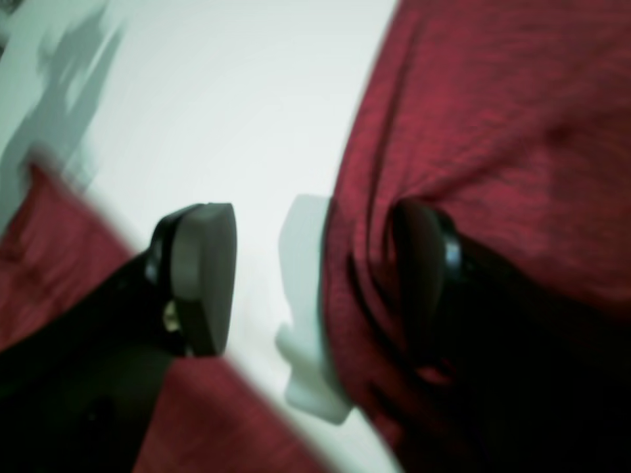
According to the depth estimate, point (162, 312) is 8.0 centimetres from the camera.
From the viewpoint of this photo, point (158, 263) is 7.9 centimetres away.
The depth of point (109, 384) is 6.5 centimetres.
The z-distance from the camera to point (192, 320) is 8.4 centimetres.
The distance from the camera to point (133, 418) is 7.4 centimetres.
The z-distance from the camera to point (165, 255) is 8.1 centimetres.
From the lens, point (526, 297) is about 6.7 centimetres away.
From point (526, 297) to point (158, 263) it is 7.5 centimetres.
